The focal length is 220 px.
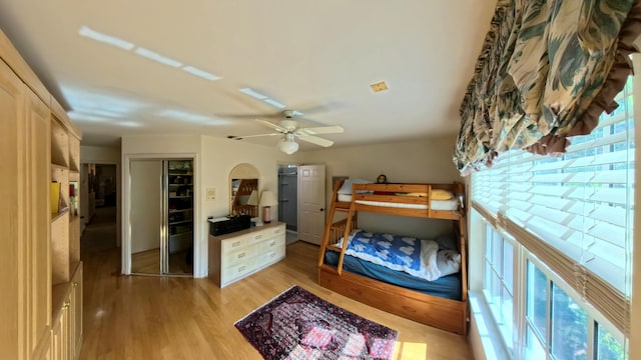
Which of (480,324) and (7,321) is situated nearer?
(7,321)

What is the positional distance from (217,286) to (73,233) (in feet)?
5.48

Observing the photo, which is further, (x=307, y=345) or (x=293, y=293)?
(x=293, y=293)

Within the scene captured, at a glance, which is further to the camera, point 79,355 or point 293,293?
point 293,293

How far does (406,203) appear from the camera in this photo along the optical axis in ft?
8.70

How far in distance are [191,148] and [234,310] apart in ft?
7.44

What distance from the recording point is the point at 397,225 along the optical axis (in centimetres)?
379

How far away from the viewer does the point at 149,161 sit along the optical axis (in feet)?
12.5

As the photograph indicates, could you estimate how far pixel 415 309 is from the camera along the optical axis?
92.0 inches

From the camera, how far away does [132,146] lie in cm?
316

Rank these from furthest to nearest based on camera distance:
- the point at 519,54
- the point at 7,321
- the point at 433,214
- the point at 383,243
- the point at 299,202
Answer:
the point at 299,202
the point at 383,243
the point at 433,214
the point at 7,321
the point at 519,54

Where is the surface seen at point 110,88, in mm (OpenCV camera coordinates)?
(-1480, -647, 1525)

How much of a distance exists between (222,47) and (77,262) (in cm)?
235

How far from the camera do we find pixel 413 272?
7.84ft

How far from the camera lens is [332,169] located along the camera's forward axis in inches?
181

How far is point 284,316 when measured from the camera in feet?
7.77

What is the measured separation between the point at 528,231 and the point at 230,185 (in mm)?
3627

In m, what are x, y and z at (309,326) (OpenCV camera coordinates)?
(-0.11, 1.51, 2.22)

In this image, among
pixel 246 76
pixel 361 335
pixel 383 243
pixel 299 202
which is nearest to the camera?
pixel 246 76

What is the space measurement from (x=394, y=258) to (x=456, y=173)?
180 cm

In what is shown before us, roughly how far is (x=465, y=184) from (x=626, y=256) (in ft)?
8.37

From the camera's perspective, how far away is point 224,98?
5.60ft

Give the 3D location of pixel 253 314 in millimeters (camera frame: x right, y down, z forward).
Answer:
(-741, 1498, 2404)
